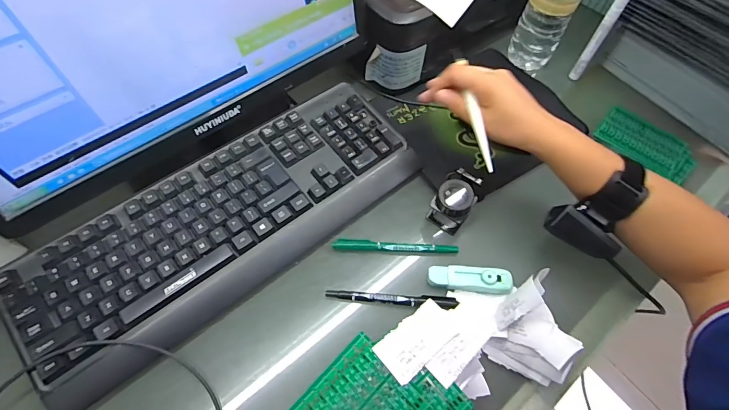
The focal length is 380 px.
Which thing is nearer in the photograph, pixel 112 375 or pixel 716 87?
pixel 112 375

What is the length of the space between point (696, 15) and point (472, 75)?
0.308 meters

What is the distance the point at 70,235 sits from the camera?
0.379 m

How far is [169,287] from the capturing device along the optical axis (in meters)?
0.367

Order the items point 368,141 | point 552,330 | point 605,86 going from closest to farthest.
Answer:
point 552,330 < point 368,141 < point 605,86

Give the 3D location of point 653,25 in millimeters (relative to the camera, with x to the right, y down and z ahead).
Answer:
(384, -239, 502)

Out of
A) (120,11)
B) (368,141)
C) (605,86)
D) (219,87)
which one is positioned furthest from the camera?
(605,86)

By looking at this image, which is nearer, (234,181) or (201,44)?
(201,44)

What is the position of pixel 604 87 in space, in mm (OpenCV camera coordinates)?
(372, -183, 587)

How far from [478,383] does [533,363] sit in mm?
67

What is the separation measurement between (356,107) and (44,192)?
1.101ft

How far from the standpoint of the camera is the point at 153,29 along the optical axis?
333 millimetres

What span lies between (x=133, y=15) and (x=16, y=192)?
0.189 meters

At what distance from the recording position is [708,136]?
0.513m

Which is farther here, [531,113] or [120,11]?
[531,113]

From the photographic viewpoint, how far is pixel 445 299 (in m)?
0.394

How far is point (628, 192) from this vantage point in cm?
35.8

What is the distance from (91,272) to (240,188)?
16.0cm

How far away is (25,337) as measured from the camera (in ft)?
1.102

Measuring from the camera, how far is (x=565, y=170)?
38.0 cm

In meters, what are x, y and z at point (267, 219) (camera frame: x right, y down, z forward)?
(-0.104, 0.015, 0.407)

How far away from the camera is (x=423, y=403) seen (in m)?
0.257

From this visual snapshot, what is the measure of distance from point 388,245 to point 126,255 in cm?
26.5
